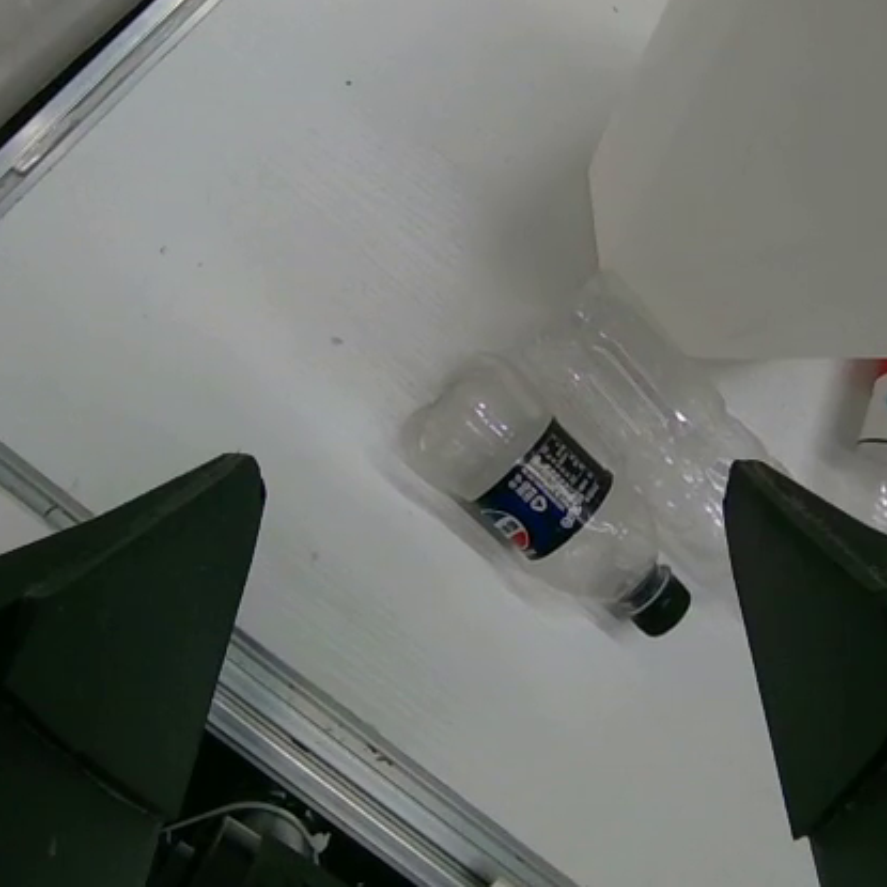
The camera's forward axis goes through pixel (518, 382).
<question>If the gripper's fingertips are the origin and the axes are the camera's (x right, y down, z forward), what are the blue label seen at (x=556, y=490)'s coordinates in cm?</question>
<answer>(2.2, 3.1, 21.8)</answer>
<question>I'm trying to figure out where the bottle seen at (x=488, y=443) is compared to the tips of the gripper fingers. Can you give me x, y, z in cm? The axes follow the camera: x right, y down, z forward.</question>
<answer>(-0.8, 1.0, 21.6)</answer>
